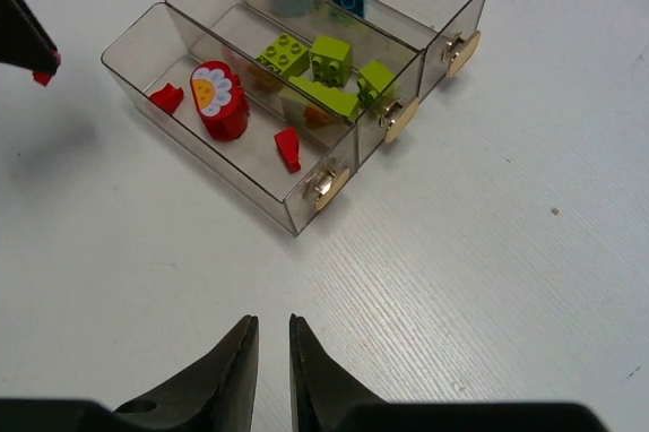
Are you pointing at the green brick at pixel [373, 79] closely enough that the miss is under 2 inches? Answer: No.
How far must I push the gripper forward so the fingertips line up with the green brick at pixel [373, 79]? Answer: Estimated 27.2 centimeters.
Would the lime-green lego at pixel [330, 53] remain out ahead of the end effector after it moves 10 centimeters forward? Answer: Yes.
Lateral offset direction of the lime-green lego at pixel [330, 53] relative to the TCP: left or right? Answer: Right, judging by the image.
